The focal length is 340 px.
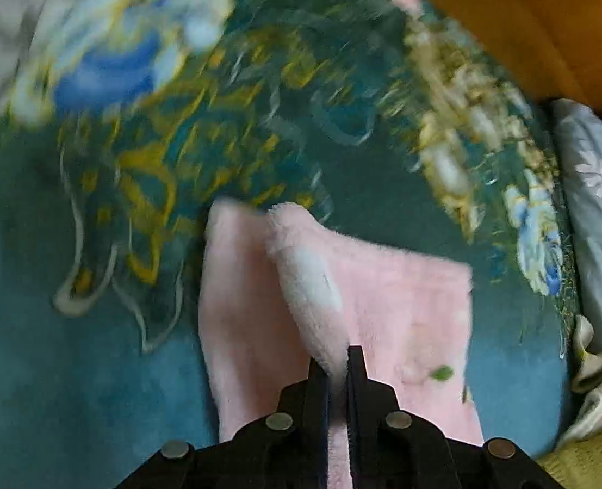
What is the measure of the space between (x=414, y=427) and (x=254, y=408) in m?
0.10

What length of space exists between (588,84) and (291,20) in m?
0.63

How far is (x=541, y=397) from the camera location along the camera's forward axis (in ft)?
1.02

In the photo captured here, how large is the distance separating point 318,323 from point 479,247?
0.25 metres

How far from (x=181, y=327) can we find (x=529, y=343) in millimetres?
373

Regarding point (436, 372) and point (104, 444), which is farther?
point (436, 372)

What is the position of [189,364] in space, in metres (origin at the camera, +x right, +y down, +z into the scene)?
(-0.054, 0.055, 0.145)

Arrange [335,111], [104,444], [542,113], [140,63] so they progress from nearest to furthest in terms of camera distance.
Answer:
[104,444] < [140,63] < [335,111] < [542,113]

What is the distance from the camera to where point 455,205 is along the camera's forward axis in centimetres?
29.0

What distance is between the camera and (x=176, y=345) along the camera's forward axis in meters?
0.14

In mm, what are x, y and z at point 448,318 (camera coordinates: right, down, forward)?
(93, 46, 193)

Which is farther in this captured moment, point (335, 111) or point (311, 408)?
point (335, 111)

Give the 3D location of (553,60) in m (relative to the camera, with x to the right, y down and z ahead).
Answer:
(0.455, -0.359, 0.420)

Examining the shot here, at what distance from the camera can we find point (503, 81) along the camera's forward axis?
0.47 meters

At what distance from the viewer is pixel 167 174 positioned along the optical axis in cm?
16.0

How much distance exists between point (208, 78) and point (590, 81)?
701mm

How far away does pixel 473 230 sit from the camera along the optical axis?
0.30 m

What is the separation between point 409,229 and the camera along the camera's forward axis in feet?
0.81

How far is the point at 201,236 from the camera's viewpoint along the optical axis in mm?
163

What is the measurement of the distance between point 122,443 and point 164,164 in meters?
0.14

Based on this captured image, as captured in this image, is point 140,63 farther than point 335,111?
No

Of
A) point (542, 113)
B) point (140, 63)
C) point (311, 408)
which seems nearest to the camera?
point (311, 408)

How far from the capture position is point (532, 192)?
410 mm
